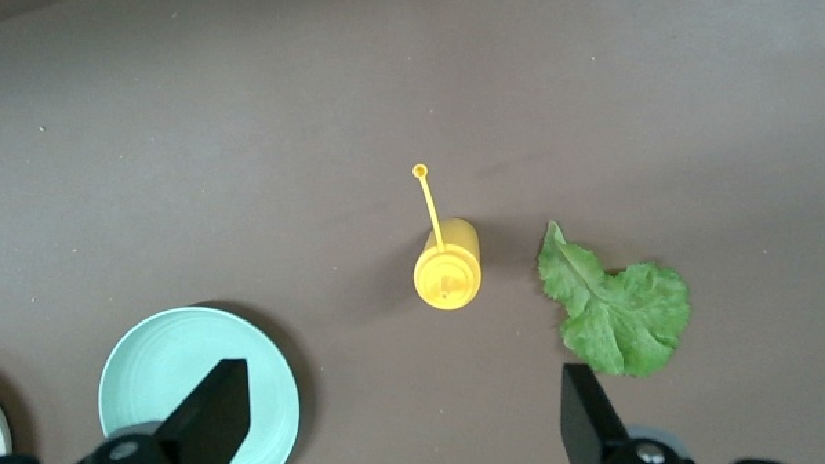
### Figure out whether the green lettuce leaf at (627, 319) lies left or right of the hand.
Right.

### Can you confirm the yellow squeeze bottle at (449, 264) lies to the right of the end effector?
Yes.

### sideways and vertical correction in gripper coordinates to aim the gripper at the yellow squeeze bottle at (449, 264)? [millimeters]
Right 15 millimeters, then down 20 millimeters.

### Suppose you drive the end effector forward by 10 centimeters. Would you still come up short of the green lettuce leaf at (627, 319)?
Yes.

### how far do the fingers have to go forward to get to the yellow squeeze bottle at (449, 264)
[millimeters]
199 millimeters.

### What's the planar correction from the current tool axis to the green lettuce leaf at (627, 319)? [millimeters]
Right 185 millimeters, then down 109 millimeters.

